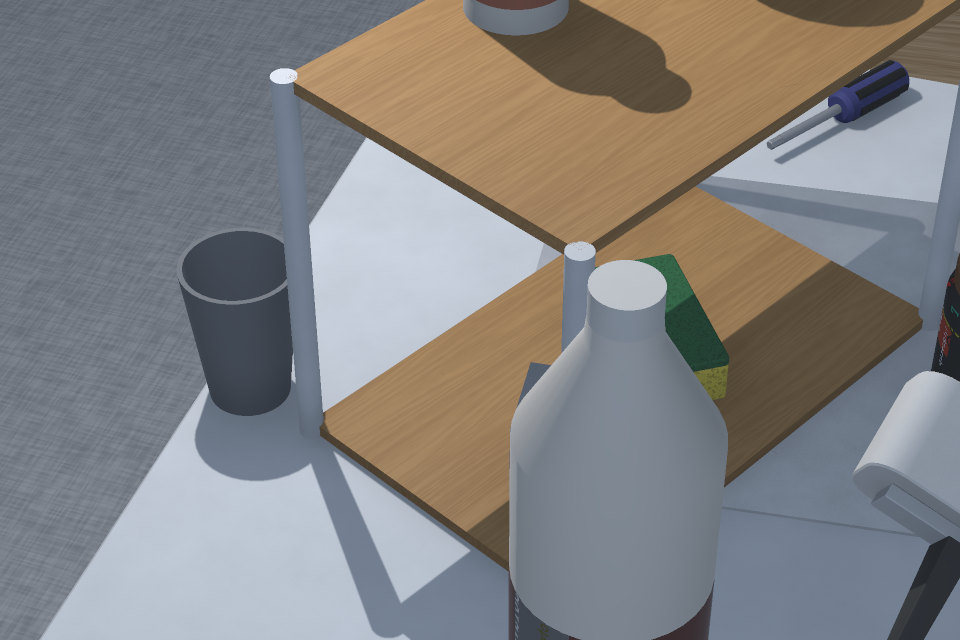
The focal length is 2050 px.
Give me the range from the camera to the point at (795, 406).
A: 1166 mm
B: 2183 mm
A
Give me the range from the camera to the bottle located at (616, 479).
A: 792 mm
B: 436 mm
A
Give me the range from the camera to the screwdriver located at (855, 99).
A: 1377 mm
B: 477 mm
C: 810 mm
A
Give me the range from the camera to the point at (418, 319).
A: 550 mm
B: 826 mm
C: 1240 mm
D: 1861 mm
C
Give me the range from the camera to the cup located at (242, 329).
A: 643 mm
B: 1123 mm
B
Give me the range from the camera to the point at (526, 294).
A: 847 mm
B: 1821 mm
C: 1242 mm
C
